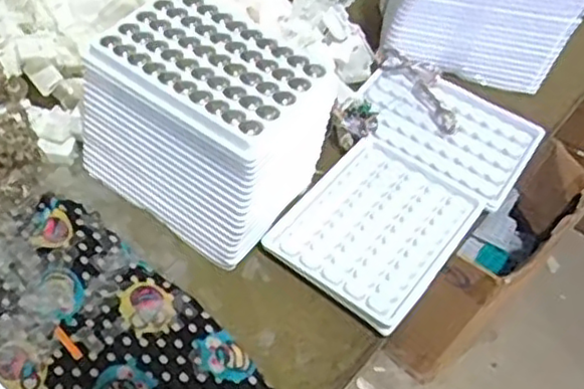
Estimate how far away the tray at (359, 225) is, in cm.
45.8
